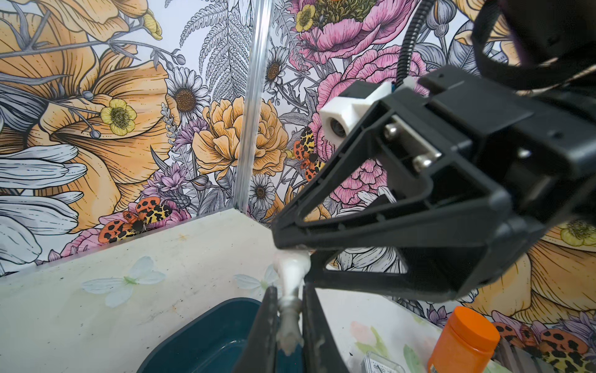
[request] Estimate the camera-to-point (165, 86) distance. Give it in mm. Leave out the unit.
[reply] 475
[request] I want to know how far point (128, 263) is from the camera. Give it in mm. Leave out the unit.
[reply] 407
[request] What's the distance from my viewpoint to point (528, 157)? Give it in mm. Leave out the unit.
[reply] 66
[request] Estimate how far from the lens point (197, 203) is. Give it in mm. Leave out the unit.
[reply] 638
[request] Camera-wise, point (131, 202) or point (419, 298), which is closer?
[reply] point (419, 298)
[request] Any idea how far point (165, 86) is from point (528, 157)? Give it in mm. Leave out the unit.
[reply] 576
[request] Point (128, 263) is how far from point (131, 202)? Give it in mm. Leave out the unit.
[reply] 140
